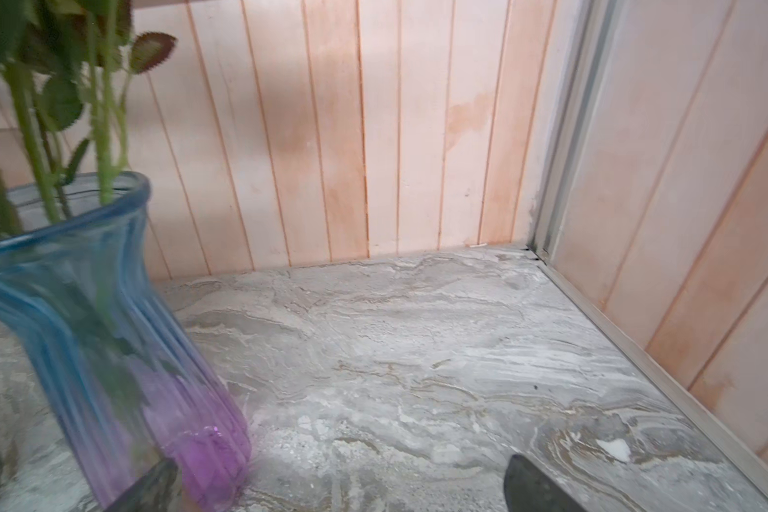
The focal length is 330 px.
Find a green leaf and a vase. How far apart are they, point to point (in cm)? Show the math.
Green leaf: at (151, 48), depth ≈ 17.5 cm
Vase: at (142, 404), depth ≈ 18.8 cm
Gap across the image ≈ 18.2 cm
Depth gap = 18.8 - 17.5 = 1.3 cm
Straight-line distance = √(gap across the image² + depth gap²) = √(18.2² + 1.3²) = 18.2 cm
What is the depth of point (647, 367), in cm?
32.3
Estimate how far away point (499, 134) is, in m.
0.480
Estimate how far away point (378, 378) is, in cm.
33.4
